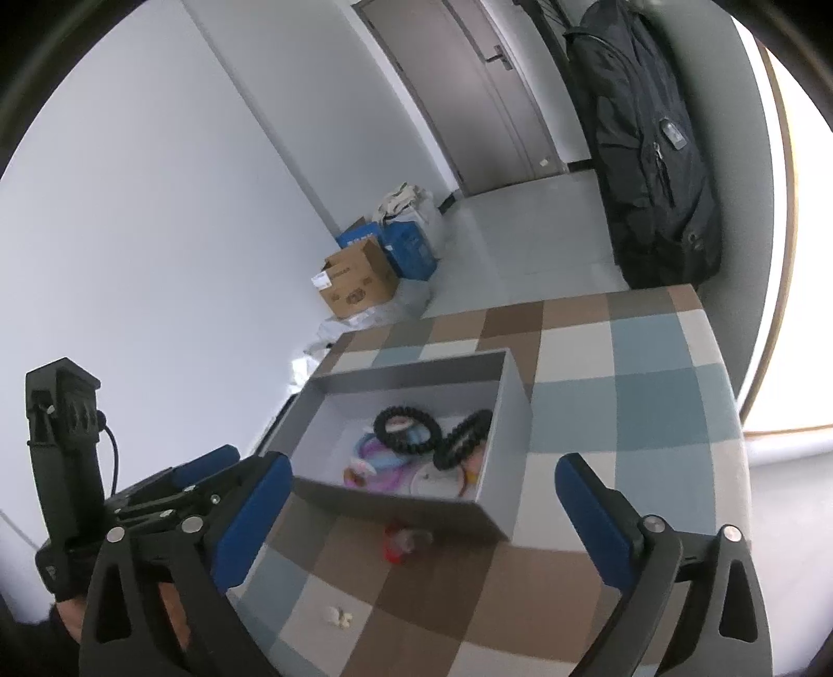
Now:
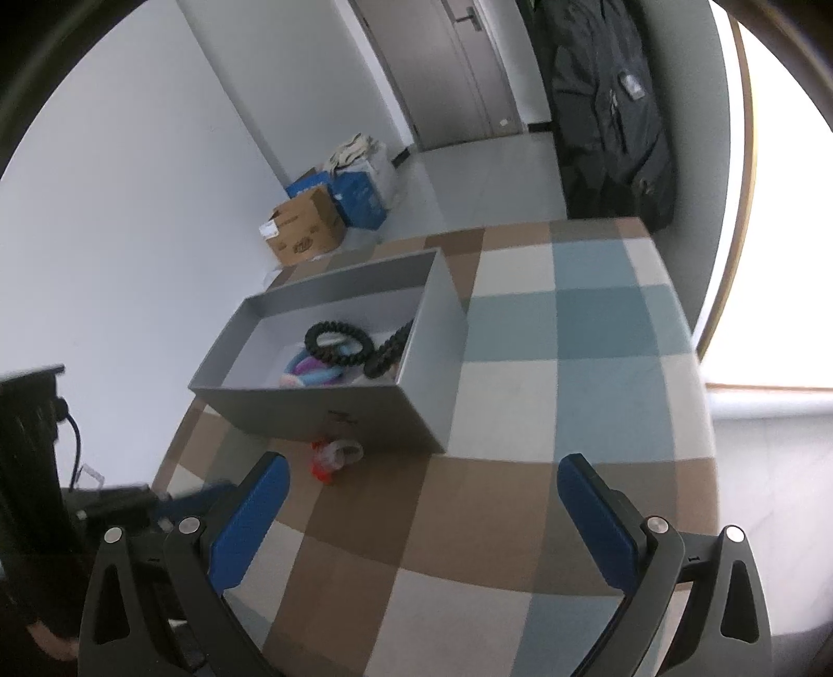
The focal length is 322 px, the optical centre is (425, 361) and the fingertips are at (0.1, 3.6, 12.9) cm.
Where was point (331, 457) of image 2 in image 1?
[403, 542]
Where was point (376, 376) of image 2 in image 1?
[446, 468]
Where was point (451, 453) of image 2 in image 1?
[515, 542]
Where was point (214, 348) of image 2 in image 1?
[281, 425]
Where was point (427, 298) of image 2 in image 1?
[500, 407]
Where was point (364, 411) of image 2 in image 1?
[440, 511]
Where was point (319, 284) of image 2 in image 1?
[388, 372]
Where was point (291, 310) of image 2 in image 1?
[358, 391]
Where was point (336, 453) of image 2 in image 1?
[407, 538]
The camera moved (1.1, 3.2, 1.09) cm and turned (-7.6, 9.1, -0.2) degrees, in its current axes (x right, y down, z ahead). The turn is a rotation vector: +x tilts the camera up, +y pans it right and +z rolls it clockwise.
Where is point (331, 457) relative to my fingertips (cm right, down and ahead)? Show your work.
In image 1: (403, 542)
Lens distortion: too large to triangulate
Estimated depth ≈ 16.9 cm
Right of the camera ≈ -5.2 cm
Down from the camera ≈ 5.3 cm
Offset = (right, down, depth) - fingertips = (-5.2, 5.3, 16.9) - (0.1, 3.6, 12.9) = (-5.3, 1.7, 4.0) cm
Between the fingers? no
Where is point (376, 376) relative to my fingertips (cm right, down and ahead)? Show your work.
In image 1: (446, 468)
Lens distortion: too large to triangulate
Estimated depth ≈ 19.8 cm
Right of the camera = (x - centre x) · depth / focal length = (376 - 425) · 19.8 / 322 = -3.0 cm
Down from the camera = (y - centre y) · depth / focal length = (376 - 361) · 19.8 / 322 = 0.9 cm
Offset = (right, down, depth) - fingertips = (-3.0, 0.9, 19.8) - (0.1, 3.6, 12.9) = (-3.1, -2.7, 6.9) cm
Between the fingers? no
